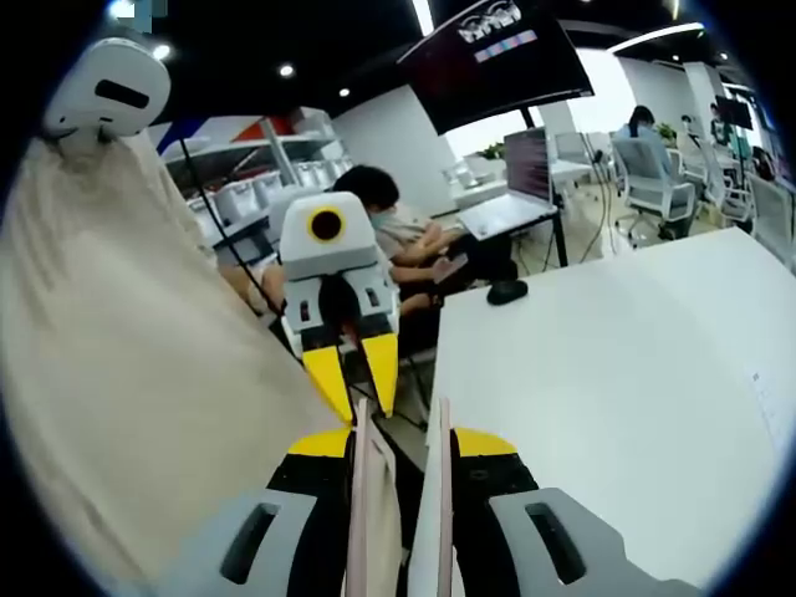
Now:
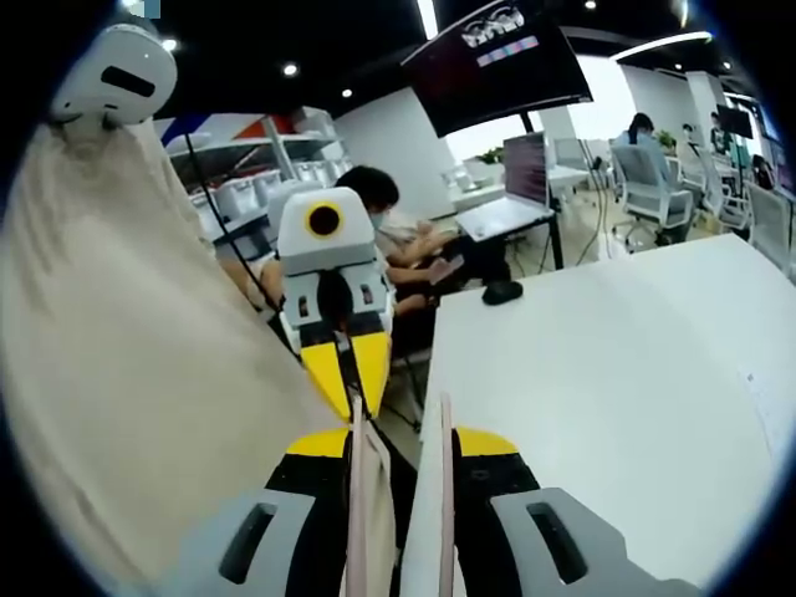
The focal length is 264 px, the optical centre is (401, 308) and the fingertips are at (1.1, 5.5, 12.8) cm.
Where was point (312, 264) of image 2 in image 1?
[315, 269]
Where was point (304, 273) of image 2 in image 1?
[306, 277]
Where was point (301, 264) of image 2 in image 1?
[303, 269]
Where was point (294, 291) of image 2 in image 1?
[295, 296]
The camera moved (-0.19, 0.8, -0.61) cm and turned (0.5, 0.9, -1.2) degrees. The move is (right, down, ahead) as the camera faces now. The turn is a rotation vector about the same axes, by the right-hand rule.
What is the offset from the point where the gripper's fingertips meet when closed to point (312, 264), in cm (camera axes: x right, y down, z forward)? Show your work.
Same point in image 1: (315, 269)
Lens distortion: small
Corrected for the turn = (315, 269) rotated by (-0.5, -0.9, 1.2) degrees = (311, 269)
Shift in y = 269 − 264 = 5 px, too small to triangulate
Depth ≈ 18.6 cm
Right of the camera ≈ -6.6 cm
Down from the camera ≈ -3.3 cm
Offset = (right, down, depth) − fingertips = (-6.6, -3.3, 18.6) − (1.1, 5.5, 12.8) = (-7.7, -8.8, 5.8) cm
If I closed now, would that point be between the fingertips? no
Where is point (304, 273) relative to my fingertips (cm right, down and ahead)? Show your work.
Same point in image 1: (306, 277)
Lens distortion: small
Corrected for the turn = (306, 277) rotated by (-0.5, -0.9, 1.2) degrees = (302, 277)
Shift in y = 277 − 273 = 4 px, too small to triangulate
Depth ≈ 19.0 cm
Right of the camera ≈ -7.4 cm
Down from the camera ≈ -2.7 cm
Offset = (right, down, depth) − fingertips = (-7.4, -2.7, 19.0) − (1.1, 5.5, 12.8) = (-8.5, -8.2, 6.2) cm
If I closed now, would that point be between the fingertips? no
